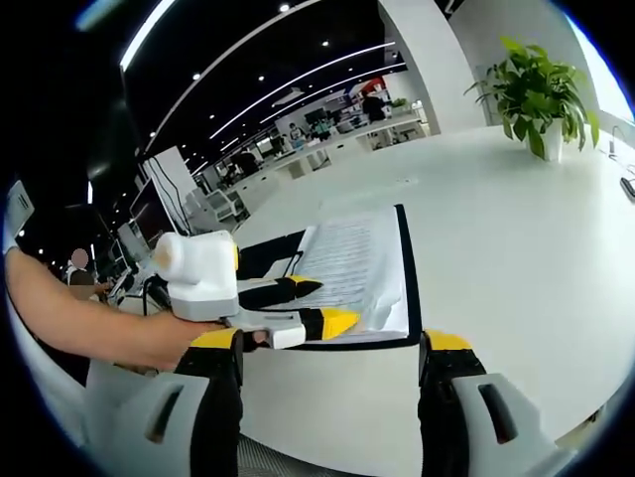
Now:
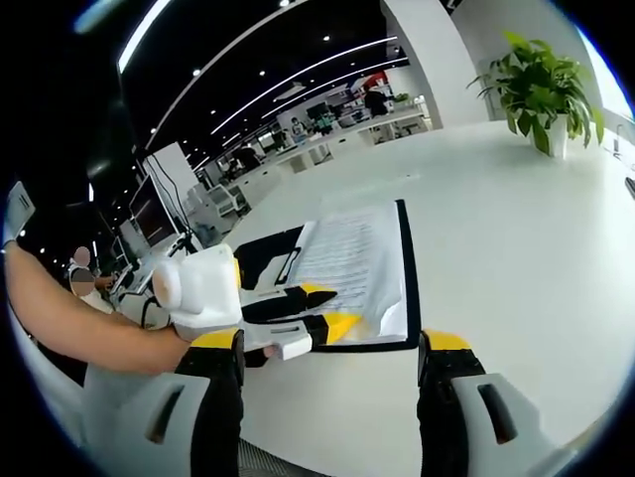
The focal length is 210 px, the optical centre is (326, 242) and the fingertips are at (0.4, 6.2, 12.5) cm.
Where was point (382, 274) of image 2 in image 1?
[381, 274]
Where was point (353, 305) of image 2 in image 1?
[352, 301]
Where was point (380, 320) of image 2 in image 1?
[379, 317]
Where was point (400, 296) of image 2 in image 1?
[400, 295]
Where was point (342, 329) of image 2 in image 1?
[340, 323]
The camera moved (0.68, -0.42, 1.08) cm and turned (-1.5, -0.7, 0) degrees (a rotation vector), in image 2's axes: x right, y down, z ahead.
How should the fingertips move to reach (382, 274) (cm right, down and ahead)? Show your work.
Match in image 1: (381, 274)
Lens distortion: small
With the camera's turn undone = (381, 274) rotated by (1.5, 0.7, 0) degrees = (384, 268)
Parallax in y = 268 - 274 = -6 px, too small to triangulate
Depth by eye ≈ 25.9 cm
Right of the camera ≈ 7.2 cm
Down from the camera ≈ 4.1 cm
From the fingertips = (right, down, depth) - fingertips = (7.2, 4.1, 25.9) - (0.4, 6.2, 12.5) = (6.8, -2.1, 13.4) cm
Would closing now pinch that exact spot? no
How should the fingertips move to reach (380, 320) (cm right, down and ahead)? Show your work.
Match in image 1: (379, 317)
Lens distortion: small
With the camera's turn undone = (379, 317) rotated by (1.5, 0.7, 0) degrees = (381, 311)
Parallax in y = 311 - 320 = -9 px, too small to triangulate
Depth by eye ≈ 20.4 cm
Right of the camera ≈ 5.7 cm
Down from the camera ≈ 8.2 cm
From the fingertips = (right, down, depth) - fingertips = (5.7, 8.2, 20.4) - (0.4, 6.2, 12.5) = (5.3, 2.0, 7.9) cm
Would closing now pinch that exact spot? no
